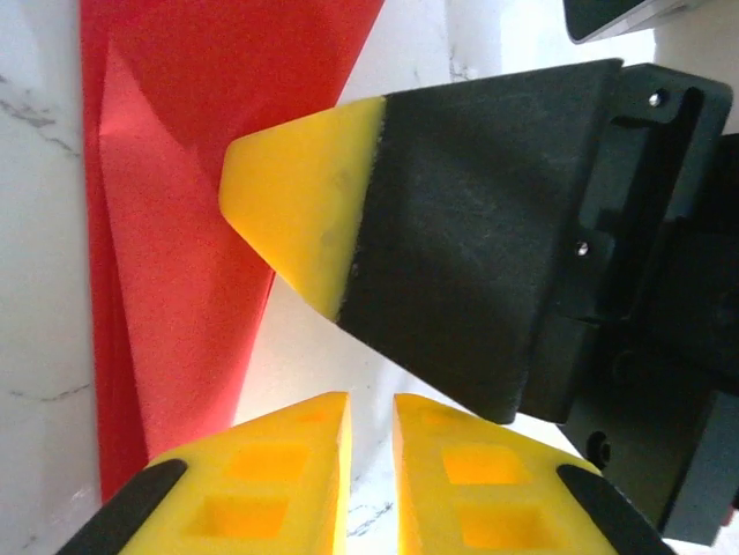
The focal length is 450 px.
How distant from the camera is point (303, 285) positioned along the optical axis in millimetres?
73

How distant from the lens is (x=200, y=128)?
9.0cm

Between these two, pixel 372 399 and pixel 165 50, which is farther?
pixel 372 399

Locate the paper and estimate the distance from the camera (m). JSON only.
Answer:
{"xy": [173, 231], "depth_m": 0.088}

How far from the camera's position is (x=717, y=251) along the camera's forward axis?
0.07 meters

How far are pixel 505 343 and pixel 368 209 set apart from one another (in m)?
0.03

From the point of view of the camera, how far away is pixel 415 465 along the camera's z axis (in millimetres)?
62

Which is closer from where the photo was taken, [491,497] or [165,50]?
[491,497]

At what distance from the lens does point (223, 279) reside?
0.10 metres

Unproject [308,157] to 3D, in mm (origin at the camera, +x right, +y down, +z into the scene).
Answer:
(-9, -19, 72)

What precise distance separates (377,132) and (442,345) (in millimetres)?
33

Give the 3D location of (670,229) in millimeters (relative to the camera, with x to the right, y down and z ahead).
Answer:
(50, -8, 74)

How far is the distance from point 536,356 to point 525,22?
0.615ft

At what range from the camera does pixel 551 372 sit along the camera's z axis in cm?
7.8

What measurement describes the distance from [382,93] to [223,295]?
0.08m

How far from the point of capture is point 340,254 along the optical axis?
7.0cm

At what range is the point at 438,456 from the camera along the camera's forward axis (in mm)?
66

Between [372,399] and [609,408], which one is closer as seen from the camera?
[609,408]
